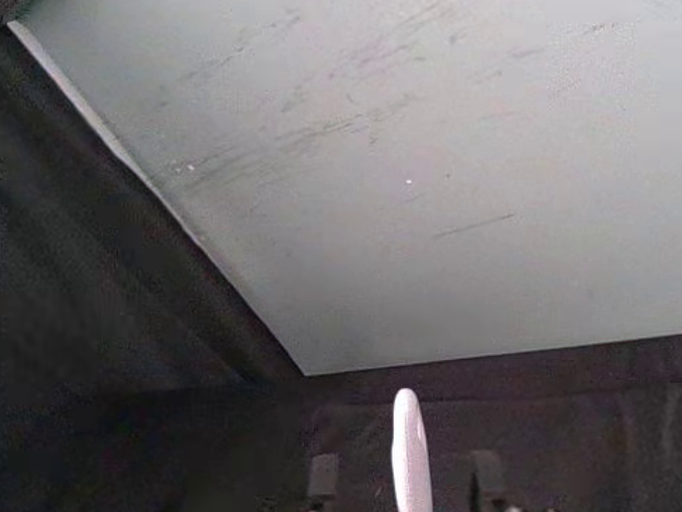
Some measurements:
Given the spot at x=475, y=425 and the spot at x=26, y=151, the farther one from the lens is the spot at x=26, y=151.
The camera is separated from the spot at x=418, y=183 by 73.1 cm.
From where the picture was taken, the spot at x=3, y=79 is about 81.5 cm away.
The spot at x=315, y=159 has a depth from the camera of 77.2 cm.
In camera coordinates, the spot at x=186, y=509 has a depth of 49.8 cm.
